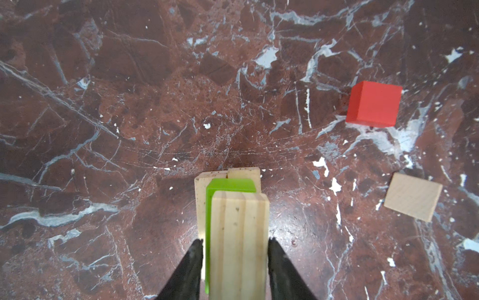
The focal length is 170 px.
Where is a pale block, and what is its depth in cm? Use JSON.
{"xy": [413, 194], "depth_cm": 13.8}
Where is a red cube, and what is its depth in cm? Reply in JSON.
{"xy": [375, 98], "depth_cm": 13.3}
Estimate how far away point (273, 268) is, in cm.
7.9
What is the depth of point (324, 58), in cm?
14.9
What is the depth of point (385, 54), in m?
0.15
